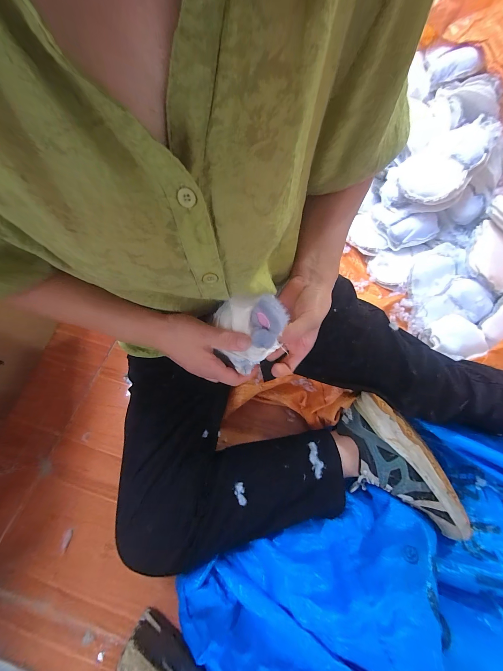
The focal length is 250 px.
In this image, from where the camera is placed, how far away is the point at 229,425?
1.743 ft

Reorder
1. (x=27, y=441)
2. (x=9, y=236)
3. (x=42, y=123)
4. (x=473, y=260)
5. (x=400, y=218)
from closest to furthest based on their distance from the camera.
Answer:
1. (x=42, y=123)
2. (x=9, y=236)
3. (x=27, y=441)
4. (x=473, y=260)
5. (x=400, y=218)

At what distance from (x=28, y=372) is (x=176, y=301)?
48.8cm

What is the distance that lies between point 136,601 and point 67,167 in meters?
0.595

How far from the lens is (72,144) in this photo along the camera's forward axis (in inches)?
5.21

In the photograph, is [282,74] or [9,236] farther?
[9,236]

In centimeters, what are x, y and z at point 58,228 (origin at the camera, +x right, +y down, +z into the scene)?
(-11.9, -6.6, 15.3)

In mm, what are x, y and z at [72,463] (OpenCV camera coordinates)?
(-351, 251, 488)

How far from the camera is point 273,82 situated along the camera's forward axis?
0.500 ft

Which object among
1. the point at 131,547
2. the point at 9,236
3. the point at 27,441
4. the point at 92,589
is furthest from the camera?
the point at 27,441

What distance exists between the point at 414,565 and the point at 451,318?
50.0 centimetres

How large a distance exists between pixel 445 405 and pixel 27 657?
77.8 cm

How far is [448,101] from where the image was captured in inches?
24.83

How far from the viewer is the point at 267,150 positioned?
0.557ft

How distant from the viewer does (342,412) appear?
1.614 feet

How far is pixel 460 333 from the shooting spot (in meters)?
0.578

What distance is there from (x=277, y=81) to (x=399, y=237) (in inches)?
25.51

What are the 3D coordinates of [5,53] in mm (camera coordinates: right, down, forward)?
(-107, -123, 108)

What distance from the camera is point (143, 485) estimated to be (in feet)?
1.187

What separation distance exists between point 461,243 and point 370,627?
2.598 ft

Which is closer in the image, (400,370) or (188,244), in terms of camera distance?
(188,244)

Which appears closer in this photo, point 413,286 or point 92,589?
point 92,589

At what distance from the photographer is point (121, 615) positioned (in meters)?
0.395
